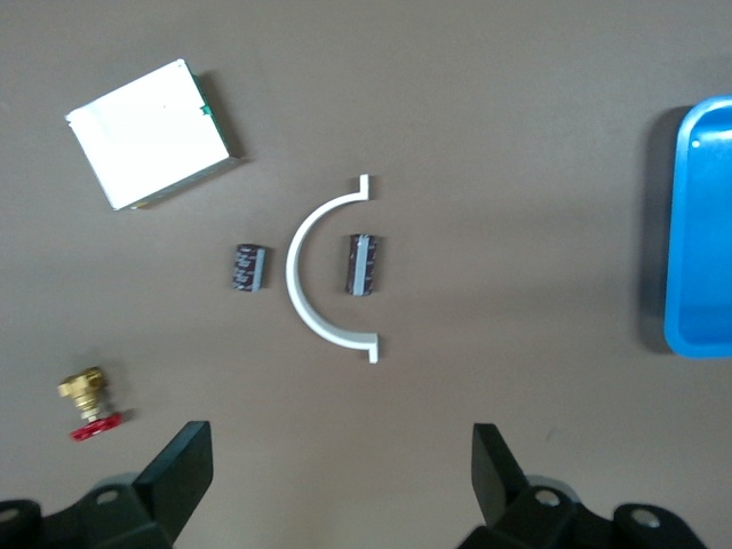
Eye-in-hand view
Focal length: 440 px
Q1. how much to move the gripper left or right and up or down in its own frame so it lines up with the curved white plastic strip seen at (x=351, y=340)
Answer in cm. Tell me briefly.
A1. Go 1.0 cm to the left and 3.2 cm down.

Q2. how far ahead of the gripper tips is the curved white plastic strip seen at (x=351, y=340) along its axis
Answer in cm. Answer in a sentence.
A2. Measured along the approach axis, the fingertips are short of the curved white plastic strip seen at (x=351, y=340) by 31.8 cm.

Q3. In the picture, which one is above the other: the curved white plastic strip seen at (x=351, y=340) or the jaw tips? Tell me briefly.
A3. In the picture, the curved white plastic strip seen at (x=351, y=340) is above the jaw tips.

